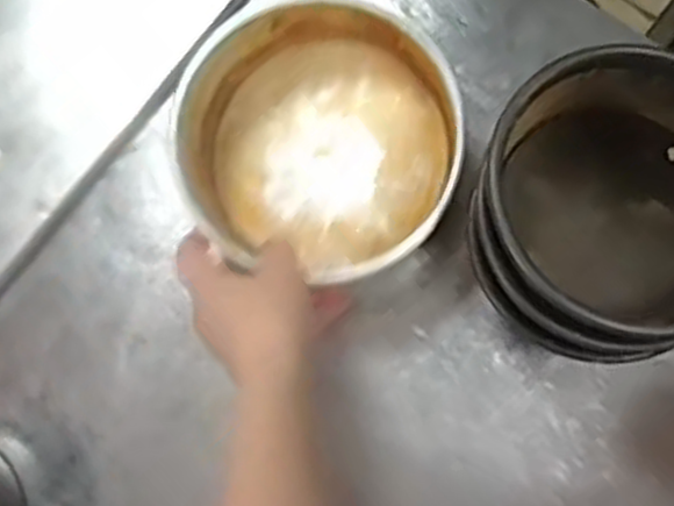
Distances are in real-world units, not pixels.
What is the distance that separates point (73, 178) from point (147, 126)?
6.8 centimetres

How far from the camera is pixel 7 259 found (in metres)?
0.680

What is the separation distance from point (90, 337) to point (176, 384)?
0.074 metres

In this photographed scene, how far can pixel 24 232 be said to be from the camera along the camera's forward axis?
68.5 centimetres

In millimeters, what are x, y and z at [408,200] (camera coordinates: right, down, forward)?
(53, -38, 650)

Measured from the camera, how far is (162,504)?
2.061ft

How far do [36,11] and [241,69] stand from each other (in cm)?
17.5

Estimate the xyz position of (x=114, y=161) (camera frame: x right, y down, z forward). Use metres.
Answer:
(-0.164, -0.070, 0.705)

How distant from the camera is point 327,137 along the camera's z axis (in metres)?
0.658

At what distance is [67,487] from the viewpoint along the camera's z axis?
0.645 meters

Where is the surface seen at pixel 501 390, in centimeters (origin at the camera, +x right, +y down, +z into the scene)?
(11.2, 9.1, 61.0)

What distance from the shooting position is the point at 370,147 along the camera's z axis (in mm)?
654

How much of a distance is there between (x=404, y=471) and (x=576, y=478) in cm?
11.2

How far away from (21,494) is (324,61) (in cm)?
36.5

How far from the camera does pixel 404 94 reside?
65.0cm

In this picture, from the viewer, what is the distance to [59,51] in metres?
0.707

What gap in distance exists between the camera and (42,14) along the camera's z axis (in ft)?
2.334

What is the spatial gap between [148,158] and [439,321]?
247 millimetres
